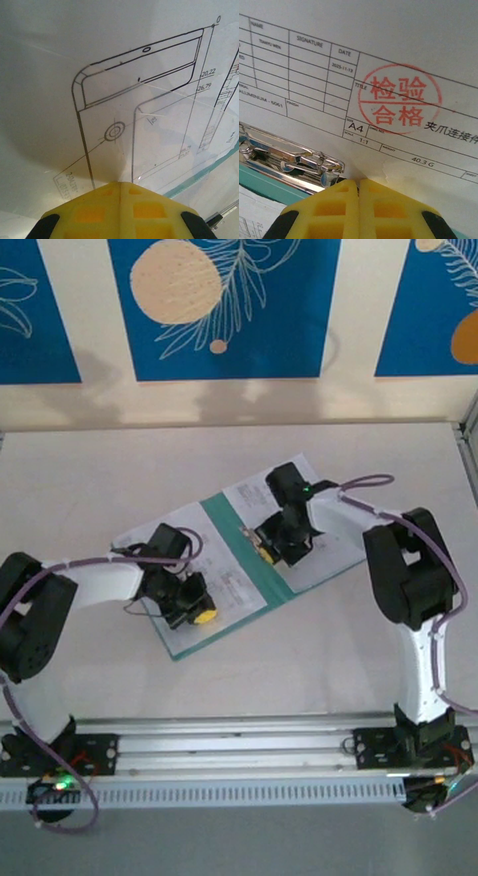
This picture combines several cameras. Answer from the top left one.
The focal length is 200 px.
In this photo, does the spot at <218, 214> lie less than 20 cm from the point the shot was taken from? No
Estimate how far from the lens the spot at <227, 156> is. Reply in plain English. Estimated at 18.1 cm.
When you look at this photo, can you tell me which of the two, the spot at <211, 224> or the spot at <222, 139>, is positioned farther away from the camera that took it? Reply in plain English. The spot at <211, 224> is the farther one.
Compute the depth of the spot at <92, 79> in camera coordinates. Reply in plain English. It's roughly 6.0 cm from the lens.
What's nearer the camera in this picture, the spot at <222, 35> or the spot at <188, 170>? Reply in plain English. The spot at <222, 35>, it seems.
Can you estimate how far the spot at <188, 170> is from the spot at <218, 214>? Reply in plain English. Around 38.4 cm, point to point.
